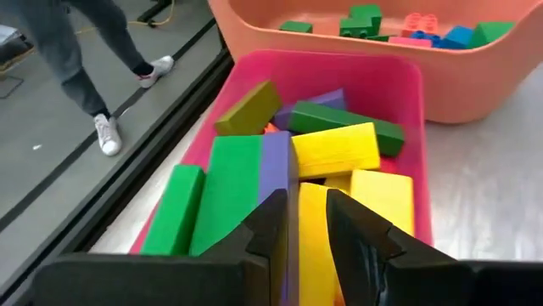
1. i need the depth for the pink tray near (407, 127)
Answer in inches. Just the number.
6.8
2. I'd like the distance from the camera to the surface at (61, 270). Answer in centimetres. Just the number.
3.5
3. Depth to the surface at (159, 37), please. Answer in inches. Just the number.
84.1
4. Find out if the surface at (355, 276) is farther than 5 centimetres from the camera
yes
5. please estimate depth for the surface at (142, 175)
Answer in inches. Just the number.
8.9
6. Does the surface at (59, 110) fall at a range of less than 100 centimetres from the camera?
no
